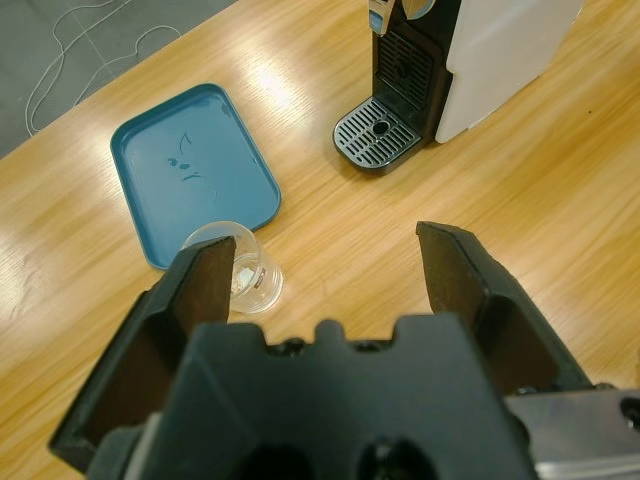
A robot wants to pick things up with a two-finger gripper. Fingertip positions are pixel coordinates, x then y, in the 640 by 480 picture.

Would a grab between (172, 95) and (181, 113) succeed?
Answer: Yes

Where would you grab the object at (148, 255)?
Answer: [[109, 182], [139, 171]]

